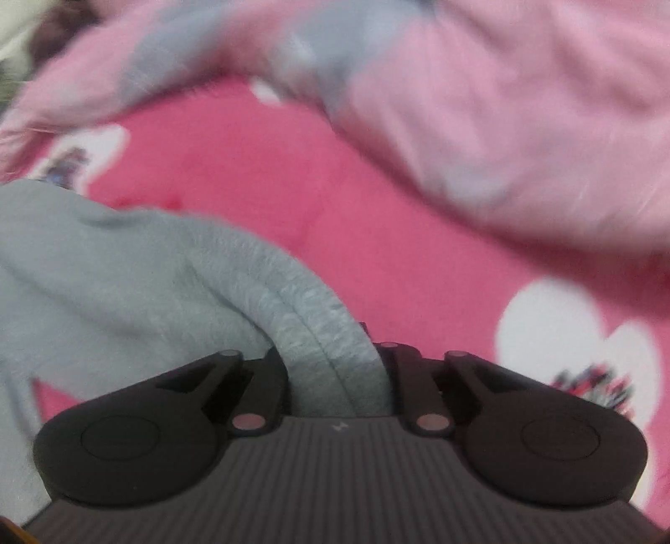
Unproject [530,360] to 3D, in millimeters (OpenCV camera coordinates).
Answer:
(133, 71, 183)

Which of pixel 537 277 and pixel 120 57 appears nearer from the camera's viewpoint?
pixel 537 277

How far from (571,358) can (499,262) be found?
0.097m

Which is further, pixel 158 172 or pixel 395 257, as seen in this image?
pixel 158 172

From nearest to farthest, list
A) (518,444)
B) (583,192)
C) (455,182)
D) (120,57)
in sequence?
1. (518,444)
2. (583,192)
3. (455,182)
4. (120,57)

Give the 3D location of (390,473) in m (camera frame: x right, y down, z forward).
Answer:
(0.009, 0.037, 0.045)

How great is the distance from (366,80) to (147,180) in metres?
0.228

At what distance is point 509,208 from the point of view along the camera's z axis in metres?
0.195

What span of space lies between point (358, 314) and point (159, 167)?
0.245m

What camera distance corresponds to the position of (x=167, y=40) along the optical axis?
0.273 m

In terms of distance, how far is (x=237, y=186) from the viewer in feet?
0.837

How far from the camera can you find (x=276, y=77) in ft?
1.014

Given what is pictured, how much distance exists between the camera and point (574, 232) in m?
0.170

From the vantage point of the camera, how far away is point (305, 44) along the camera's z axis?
0.271 m

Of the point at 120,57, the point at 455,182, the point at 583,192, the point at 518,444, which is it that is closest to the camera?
the point at 518,444

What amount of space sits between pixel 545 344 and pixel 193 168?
33.4 cm

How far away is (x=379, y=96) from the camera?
0.758ft

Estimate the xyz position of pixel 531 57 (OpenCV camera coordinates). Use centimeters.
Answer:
(16.2, -17.1, 18.9)

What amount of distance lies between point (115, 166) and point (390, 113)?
0.296m

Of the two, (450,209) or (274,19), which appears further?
(274,19)

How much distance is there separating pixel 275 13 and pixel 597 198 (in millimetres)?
377

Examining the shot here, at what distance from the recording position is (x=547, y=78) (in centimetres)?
18.2

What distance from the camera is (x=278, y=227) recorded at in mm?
234
